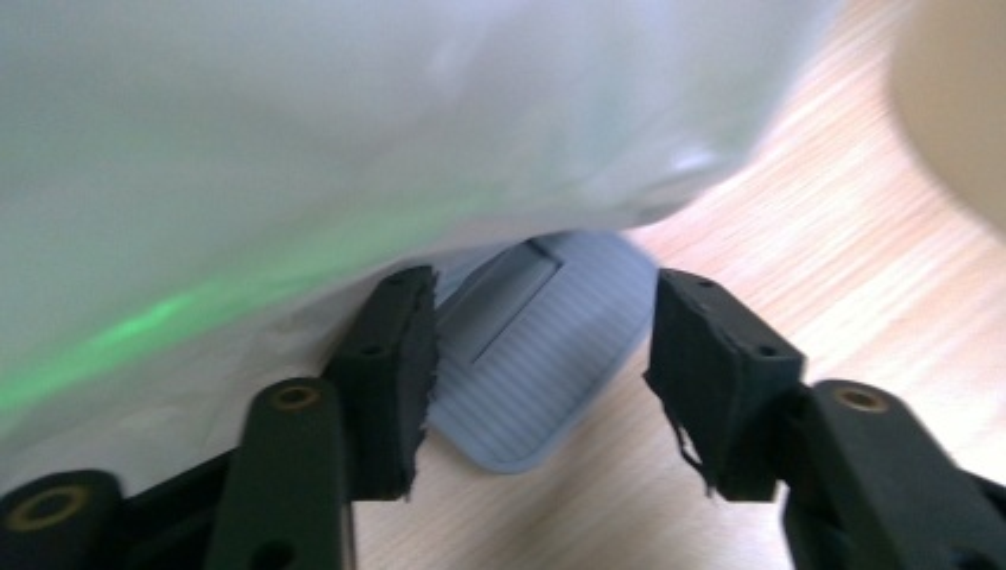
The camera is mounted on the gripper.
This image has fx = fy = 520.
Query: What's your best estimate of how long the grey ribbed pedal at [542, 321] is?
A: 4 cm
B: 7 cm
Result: B
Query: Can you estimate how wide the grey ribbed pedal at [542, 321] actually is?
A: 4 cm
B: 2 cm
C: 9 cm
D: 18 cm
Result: A
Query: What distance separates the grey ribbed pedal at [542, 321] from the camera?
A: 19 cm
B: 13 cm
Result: B
